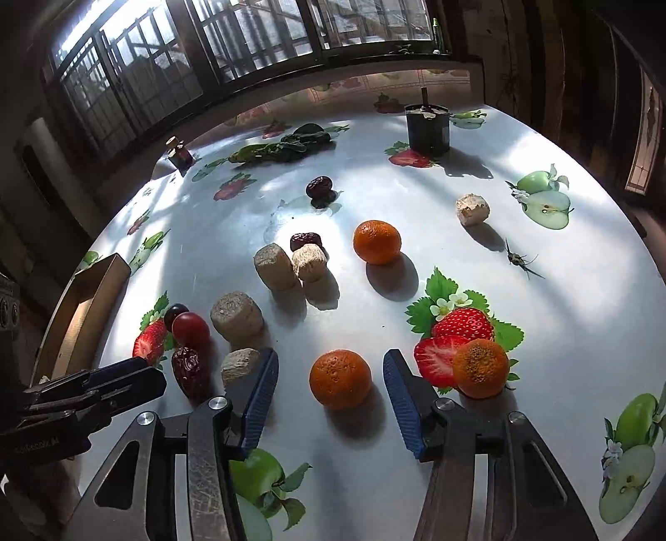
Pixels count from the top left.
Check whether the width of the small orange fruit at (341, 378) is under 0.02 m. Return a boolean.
false
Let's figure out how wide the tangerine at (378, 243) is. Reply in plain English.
Somewhere near 0.034 m.
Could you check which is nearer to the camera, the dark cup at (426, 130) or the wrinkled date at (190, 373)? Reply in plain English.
That would be the wrinkled date.
